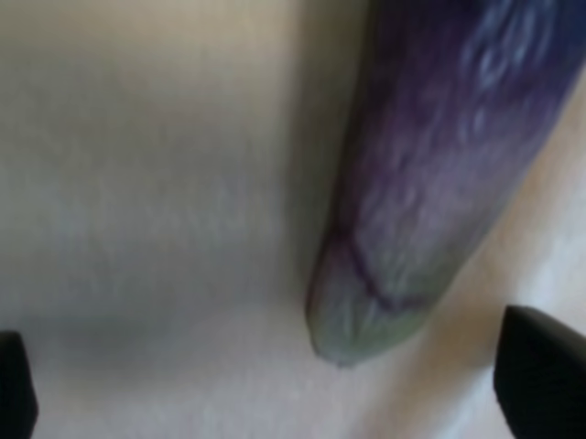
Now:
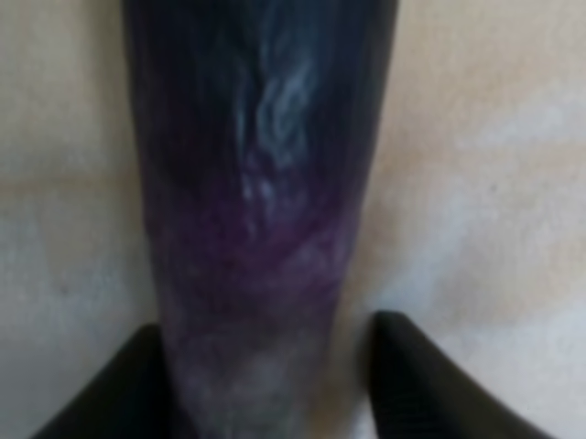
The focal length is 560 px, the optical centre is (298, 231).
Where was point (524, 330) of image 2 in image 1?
out of view
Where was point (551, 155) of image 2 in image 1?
out of view
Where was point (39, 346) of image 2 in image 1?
[215, 186]
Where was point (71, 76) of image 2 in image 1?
out of view
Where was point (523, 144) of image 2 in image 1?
out of view
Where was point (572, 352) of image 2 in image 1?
out of view
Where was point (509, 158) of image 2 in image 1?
out of view
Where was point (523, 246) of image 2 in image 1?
out of view
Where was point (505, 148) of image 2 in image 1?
out of view
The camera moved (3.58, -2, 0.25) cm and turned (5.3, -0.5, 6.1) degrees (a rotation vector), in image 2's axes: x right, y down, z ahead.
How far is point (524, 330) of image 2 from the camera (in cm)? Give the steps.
Match in image 1: out of view, so can't triangulate
Depth by eye ≈ 12.4 cm
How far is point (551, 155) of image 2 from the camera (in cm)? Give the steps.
Match in image 1: out of view, so can't triangulate
Depth by eye ≈ 11.6 cm
